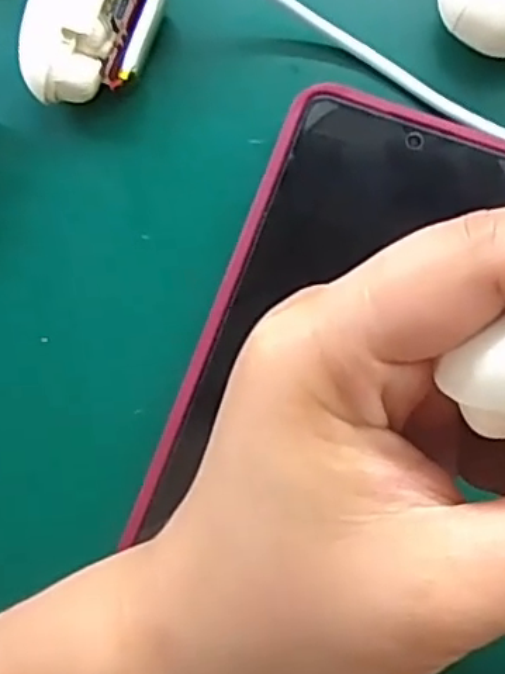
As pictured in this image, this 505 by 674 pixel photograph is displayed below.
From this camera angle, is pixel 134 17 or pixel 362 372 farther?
pixel 134 17

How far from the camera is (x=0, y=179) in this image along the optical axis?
0.910ft

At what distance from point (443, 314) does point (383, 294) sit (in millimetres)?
11

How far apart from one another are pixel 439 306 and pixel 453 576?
47 mm

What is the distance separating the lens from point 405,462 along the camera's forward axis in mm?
149

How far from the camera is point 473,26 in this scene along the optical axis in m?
0.24

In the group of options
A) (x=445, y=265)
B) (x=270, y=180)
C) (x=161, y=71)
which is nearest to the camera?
(x=445, y=265)

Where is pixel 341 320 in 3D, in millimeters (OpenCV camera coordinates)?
(15, -3, 140)

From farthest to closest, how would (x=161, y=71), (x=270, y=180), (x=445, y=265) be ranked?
(x=161, y=71)
(x=270, y=180)
(x=445, y=265)

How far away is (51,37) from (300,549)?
7.24 inches

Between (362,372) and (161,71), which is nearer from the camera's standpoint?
(362,372)

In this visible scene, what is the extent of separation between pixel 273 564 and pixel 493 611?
0.04 metres

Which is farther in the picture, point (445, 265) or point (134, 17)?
point (134, 17)

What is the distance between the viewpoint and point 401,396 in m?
0.14

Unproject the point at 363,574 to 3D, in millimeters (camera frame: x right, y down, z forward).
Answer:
(19, 41, 141)

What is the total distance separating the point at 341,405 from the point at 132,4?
0.17m

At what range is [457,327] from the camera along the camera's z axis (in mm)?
133

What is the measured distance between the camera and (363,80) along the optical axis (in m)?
0.26

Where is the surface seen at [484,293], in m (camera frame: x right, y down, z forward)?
(0.038, -0.007, 0.130)

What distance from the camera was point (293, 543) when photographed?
0.479 ft

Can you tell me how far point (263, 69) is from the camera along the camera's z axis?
0.27 meters

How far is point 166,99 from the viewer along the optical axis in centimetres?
27.3
